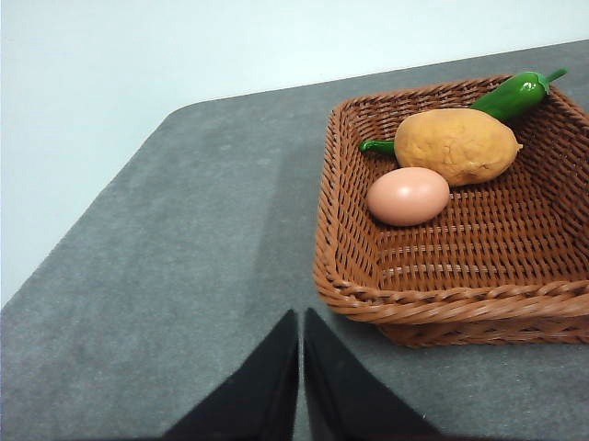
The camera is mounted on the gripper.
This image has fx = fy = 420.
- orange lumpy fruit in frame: 1
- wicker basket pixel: 433,294
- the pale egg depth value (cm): 29.7
